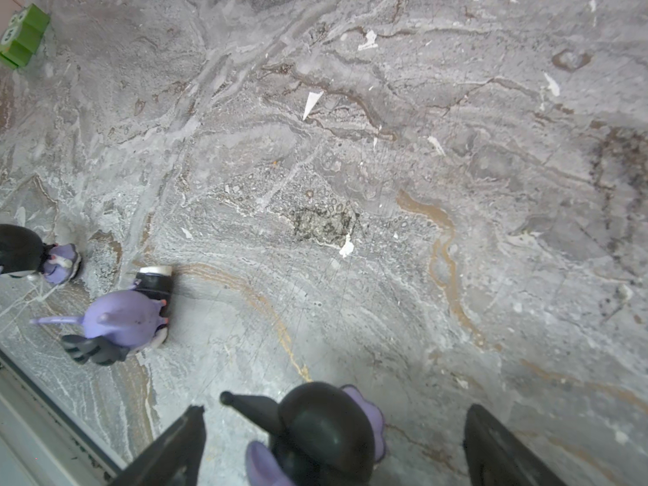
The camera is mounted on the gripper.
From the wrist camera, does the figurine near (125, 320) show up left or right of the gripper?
left
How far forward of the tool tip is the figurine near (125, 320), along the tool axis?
5.6 cm
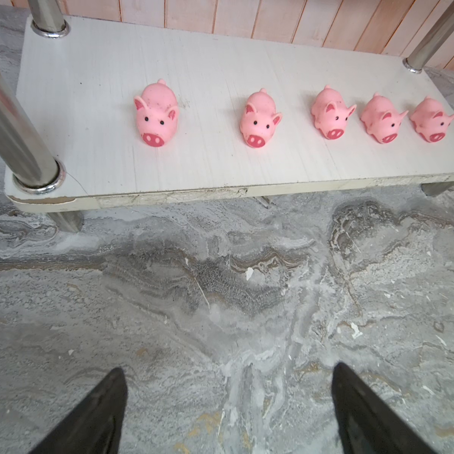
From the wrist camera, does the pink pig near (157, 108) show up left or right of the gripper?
left
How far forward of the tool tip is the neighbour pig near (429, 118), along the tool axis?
24.3 cm
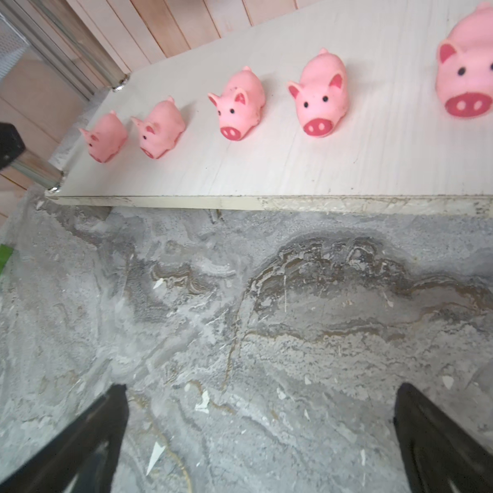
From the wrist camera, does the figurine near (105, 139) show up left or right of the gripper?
left
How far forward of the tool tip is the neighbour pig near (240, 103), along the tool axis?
15.0 cm
